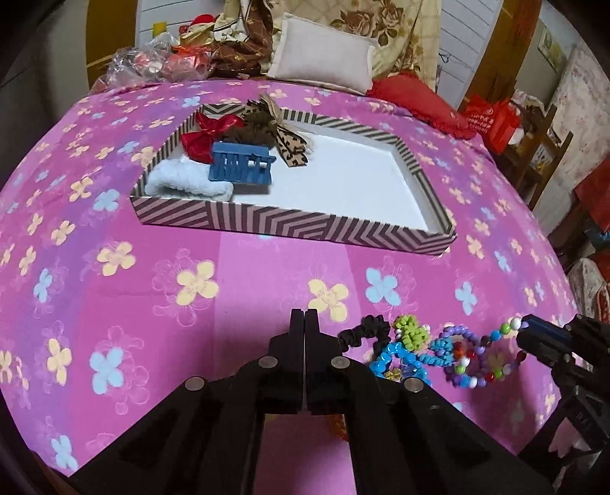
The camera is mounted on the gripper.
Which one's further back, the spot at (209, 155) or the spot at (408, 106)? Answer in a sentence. When the spot at (209, 155) and the spot at (408, 106) are compared by camera distance, the farther is the spot at (408, 106).
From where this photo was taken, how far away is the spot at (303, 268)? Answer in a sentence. The camera depth at the spot at (303, 268) is 200 mm.
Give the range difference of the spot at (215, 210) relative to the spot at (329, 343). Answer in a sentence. Compared with the spot at (329, 343), the spot at (215, 210) is farther from the lens by 89 mm.
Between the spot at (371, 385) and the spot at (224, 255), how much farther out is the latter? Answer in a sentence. The front-to-back separation from the spot at (371, 385) back to the spot at (224, 255) is 125 mm.
